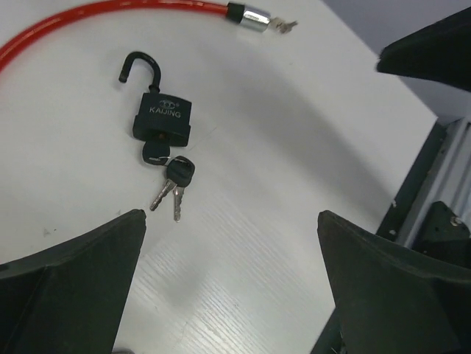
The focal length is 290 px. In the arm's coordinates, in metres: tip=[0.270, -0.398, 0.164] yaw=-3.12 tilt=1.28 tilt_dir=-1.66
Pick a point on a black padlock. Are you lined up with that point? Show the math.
Black padlock: at (163, 118)
Where the gripper would land if lowered straight down: (178, 253)
Error right in the picture ≈ -0.031 m
Error up in the picture ≈ 0.128 m
Picture right, in the arm's axes = (cos(yaw), sin(yaw)) = (cos(-3.12), sin(-3.12)) = (-1.000, -0.022)
Picture up, in the arm's axes = (-sin(yaw), cos(yaw)) = (0.022, -1.000)
Move = error right × picture right + error up × picture up = -0.031 × (-1.000, -0.022) + 0.128 × (0.022, -1.000) = (0.034, -0.127) m
Target = tip + move = (0.270, -0.398) + (0.034, -0.127) = (0.304, -0.525) m
Length of the move = √(0.034² + (-0.127)²) = 0.131 m
Lined up (within 0.02 m)? 0.131 ≥ 0.02, so no
